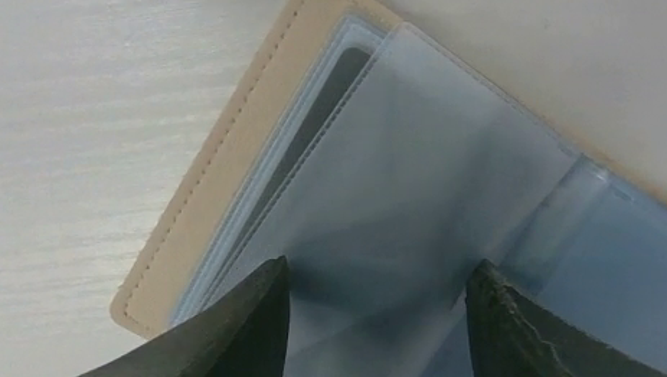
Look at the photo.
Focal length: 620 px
Please tell me the depth of the spot at pixel (310, 85) as seen from the camera. 5.9 inches.
Taking depth into account, what's the distance between the spot at pixel (402, 133) and the spot at pixel (588, 5)? 2.2 inches.
Using depth, how far is the spot at pixel (3, 10) from the spot at pixel (310, 85)? 3.0 inches.
What depth would a depth sensor at the camera report for the spot at pixel (588, 5)? 5.9 inches.
Which is farther away in this picture, the spot at pixel (144, 369) or the spot at pixel (3, 10)? The spot at pixel (3, 10).
Tell me the distance from the viewpoint to the spot at pixel (466, 53). 6.0 inches.
How far does the camera sit from the spot at pixel (402, 133)? 5.9 inches.
